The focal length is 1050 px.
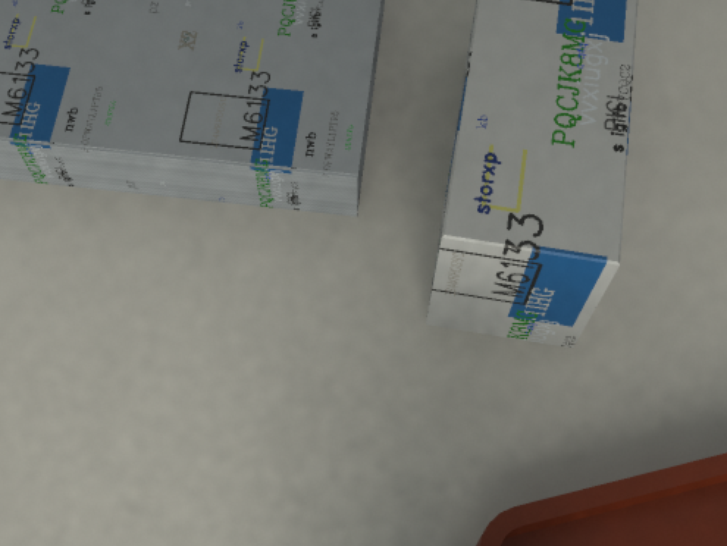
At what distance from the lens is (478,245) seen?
0.356m

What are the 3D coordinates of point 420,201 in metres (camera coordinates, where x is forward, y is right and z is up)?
(0.452, 0.025, 0.031)

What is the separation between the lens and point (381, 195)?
0.453m

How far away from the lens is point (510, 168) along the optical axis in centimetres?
36.5

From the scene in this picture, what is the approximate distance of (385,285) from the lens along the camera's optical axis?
1.430 ft

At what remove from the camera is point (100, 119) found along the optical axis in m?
0.426

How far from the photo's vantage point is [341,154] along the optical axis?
0.421 metres

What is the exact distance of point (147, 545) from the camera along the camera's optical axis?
392mm

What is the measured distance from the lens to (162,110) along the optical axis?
428mm

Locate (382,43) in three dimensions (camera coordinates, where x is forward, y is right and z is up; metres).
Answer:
(0.486, 0.009, 0.107)

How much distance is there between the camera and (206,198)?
1.474ft
